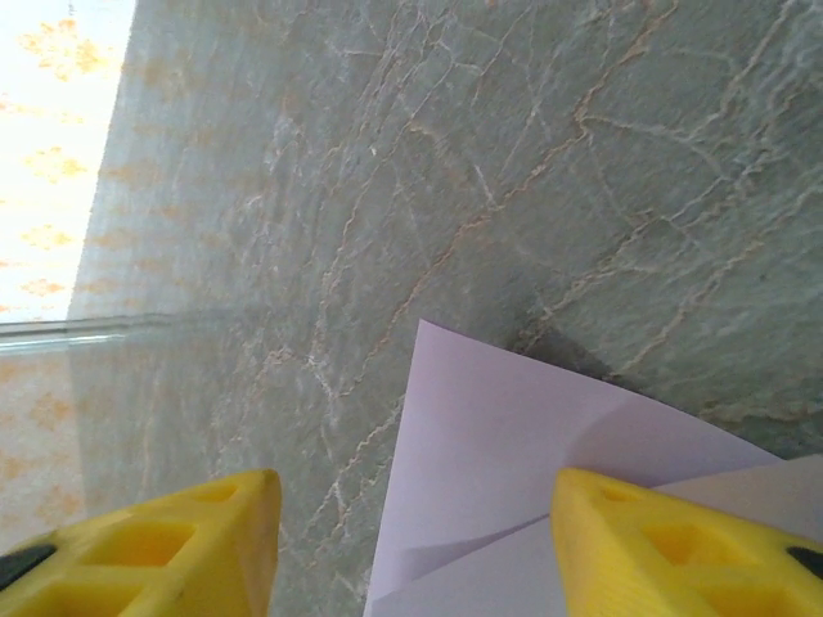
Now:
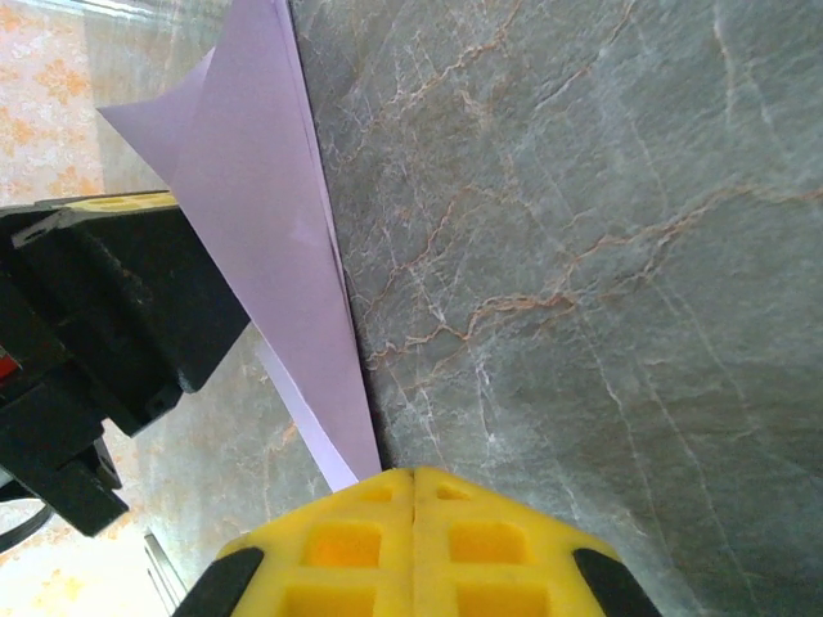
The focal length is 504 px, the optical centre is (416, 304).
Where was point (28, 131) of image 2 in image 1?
[18, 465]
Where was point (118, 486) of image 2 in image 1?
out of view
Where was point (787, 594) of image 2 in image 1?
out of view
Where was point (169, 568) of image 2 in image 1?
out of view
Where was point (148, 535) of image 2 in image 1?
out of view
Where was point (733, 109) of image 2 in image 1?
out of view
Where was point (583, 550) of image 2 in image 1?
on the gripper
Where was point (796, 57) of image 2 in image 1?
out of view
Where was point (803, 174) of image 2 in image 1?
out of view
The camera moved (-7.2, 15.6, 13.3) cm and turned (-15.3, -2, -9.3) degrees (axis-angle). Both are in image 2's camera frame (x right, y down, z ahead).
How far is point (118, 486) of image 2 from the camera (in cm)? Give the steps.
Same point in image 1: out of view, so can't triangulate
Depth by eye ≈ 12.5 cm
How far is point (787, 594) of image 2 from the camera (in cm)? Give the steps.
Same point in image 1: out of view, so can't triangulate
Depth by eye ≈ 6.9 cm
